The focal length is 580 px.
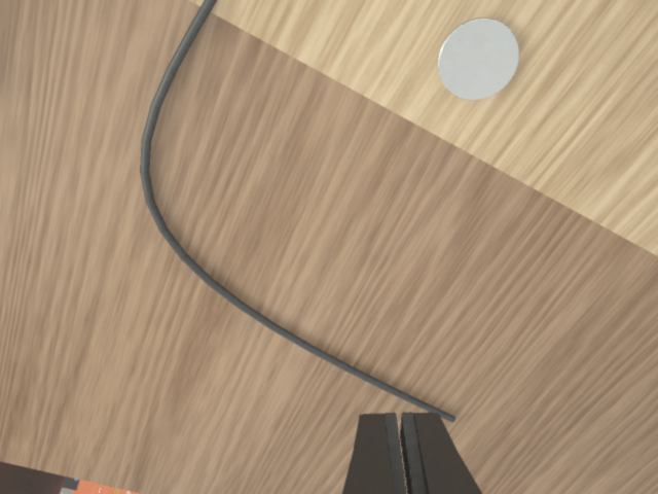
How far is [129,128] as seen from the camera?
0.191m

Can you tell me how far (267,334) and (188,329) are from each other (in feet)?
0.106

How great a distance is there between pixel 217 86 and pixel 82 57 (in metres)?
0.041

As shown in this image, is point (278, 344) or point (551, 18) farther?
point (278, 344)

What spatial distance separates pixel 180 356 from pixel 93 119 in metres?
0.106

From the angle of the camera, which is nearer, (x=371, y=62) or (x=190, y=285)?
(x=371, y=62)

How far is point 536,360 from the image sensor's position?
250 millimetres

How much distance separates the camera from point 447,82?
0.181 m

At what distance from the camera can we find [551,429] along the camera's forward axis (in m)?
0.274

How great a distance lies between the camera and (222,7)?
170mm

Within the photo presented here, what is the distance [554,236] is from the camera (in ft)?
0.705

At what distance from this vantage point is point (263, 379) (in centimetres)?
25.5

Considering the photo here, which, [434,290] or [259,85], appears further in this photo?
[434,290]

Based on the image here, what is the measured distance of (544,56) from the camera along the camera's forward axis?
179mm

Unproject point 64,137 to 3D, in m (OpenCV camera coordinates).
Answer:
(-0.087, -0.036, 0.193)

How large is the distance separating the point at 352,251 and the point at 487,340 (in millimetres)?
73

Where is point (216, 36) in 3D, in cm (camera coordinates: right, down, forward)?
(-3.4, -6.3, 17.5)
